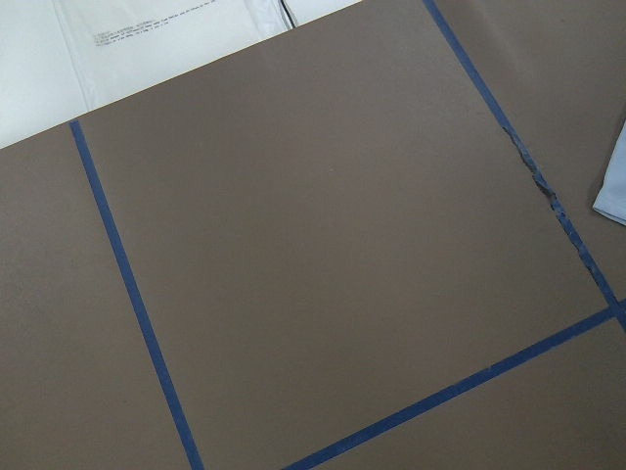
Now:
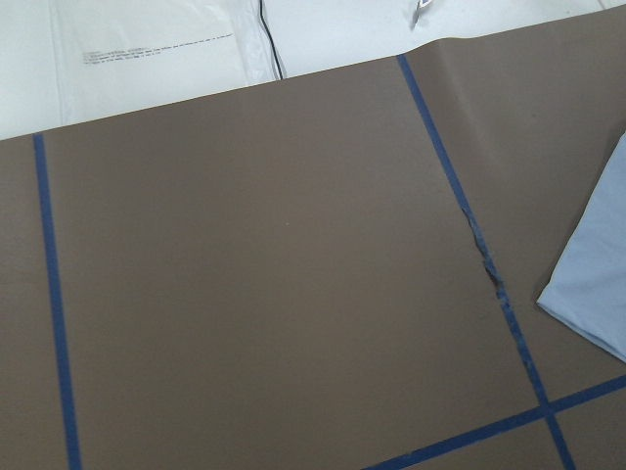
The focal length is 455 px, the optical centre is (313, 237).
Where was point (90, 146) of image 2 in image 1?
[126, 124]
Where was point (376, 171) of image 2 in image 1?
[411, 103]
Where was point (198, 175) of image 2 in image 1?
[236, 136]
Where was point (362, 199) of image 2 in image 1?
[402, 133]
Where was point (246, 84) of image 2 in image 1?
[260, 40]
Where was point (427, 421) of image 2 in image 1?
[501, 336]
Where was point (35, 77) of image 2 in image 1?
[52, 68]
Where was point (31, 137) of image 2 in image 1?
[67, 125]
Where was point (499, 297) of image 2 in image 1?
[553, 208]
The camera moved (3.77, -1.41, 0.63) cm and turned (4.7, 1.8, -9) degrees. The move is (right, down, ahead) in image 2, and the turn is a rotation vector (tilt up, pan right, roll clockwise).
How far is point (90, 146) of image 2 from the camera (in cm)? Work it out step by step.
In image 1: (126, 124)
Lens distortion: small
Without the rotation = (126, 124) rotated by (-4.7, -1.8, 9) degrees = (130, 133)
Disparity in x = 130 - 90 = 40 px
Pixels from centre = 130 - 313 = -183 px
Depth = (focal length * move right - pixels from centre * move ahead) / disparity = (455 * 3.77 - (-183) * 0.63) / 40 = (1715.35 - (-115.29)) / 40 = 1830.64 / 40 = 45.8 cm
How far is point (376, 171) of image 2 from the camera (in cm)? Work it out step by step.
In image 1: (411, 103)
Lens distortion: small
Without the rotation = (411, 103) rotated by (-4.7, -1.8, 9) degrees = (411, 159)
Disparity in x = 411 - 376 = 35 px
Pixels from centre = 411 - 313 = 98 px
Depth = (focal length * move right - pixels from centre * move ahead) / disparity = (455 * 3.77 - 98 * 0.63) / 35 = (1715.35 - 61.74) / 35 = 1653.61 / 35 = 47.2 cm
